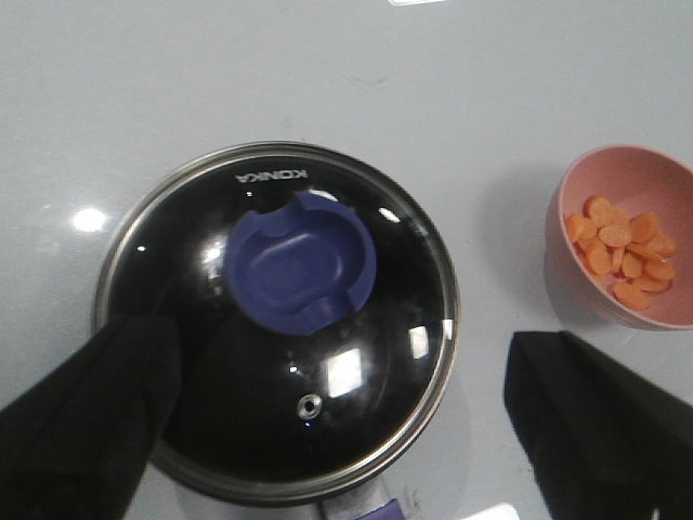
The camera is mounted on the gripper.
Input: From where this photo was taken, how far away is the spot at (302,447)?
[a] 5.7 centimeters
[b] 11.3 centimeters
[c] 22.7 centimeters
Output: [c] 22.7 centimeters
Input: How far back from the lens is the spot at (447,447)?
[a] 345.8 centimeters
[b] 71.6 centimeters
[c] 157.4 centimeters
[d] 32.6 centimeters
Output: [d] 32.6 centimeters
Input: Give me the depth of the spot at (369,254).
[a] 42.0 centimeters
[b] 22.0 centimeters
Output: [b] 22.0 centimeters
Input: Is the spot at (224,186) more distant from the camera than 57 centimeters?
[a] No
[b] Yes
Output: [a] No
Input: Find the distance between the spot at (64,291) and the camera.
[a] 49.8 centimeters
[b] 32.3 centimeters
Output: [b] 32.3 centimeters
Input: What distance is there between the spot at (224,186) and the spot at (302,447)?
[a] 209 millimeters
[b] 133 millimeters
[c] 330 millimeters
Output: [b] 133 millimeters
